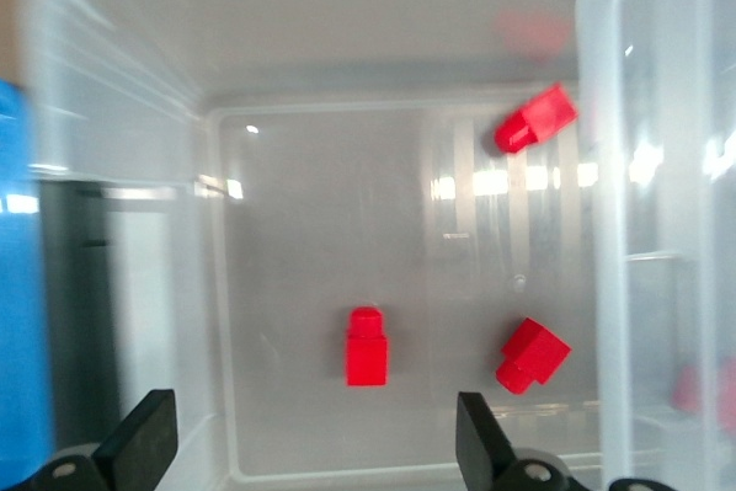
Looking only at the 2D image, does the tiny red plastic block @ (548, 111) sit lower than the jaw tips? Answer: No.
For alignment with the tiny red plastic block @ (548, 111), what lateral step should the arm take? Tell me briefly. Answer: 6.3 in to the right, approximately.
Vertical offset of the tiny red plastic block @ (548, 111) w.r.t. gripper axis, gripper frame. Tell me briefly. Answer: About 5.5 in up.
